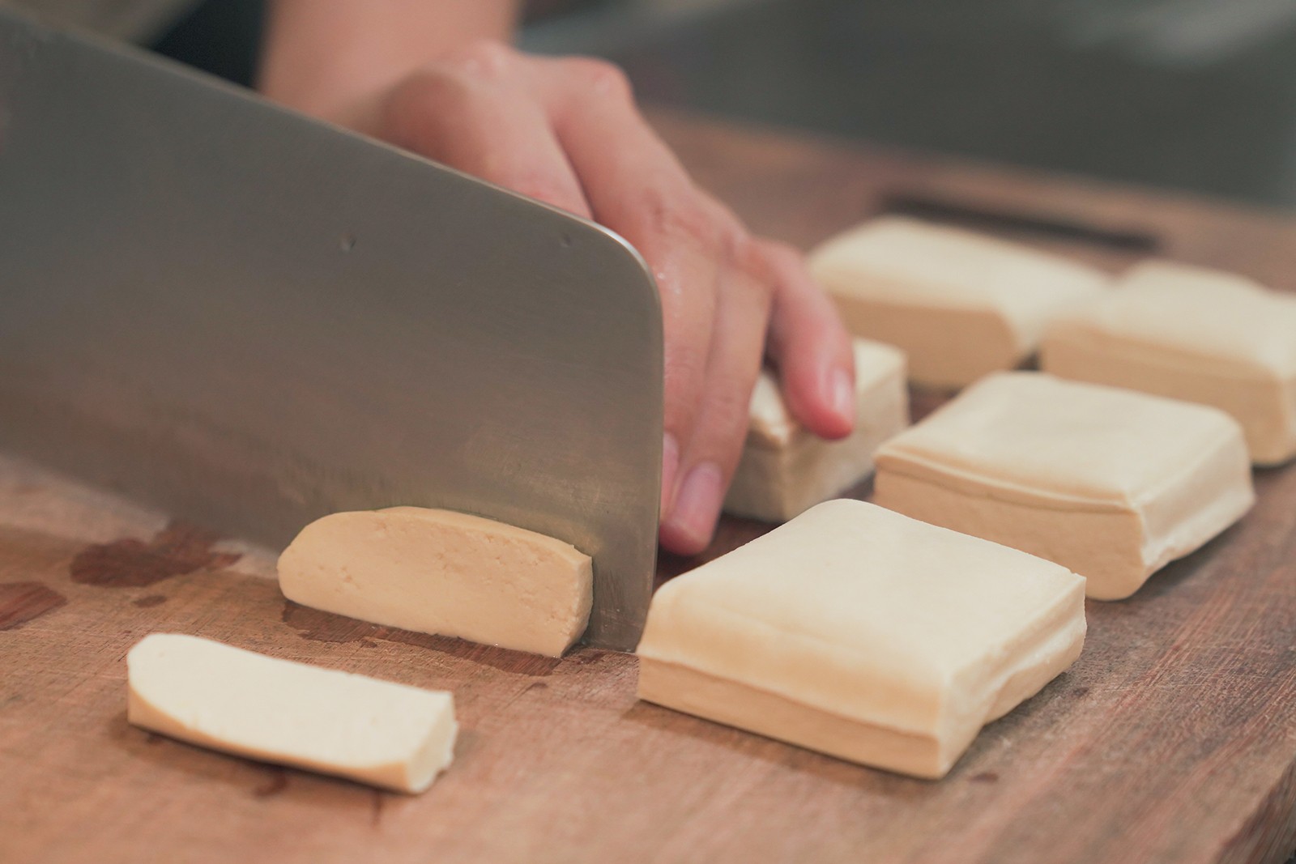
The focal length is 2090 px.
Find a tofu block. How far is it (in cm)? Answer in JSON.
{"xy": [862, 635], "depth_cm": 41.4}
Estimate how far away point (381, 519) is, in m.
0.462
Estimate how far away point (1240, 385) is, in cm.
56.1
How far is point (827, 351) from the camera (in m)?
0.526
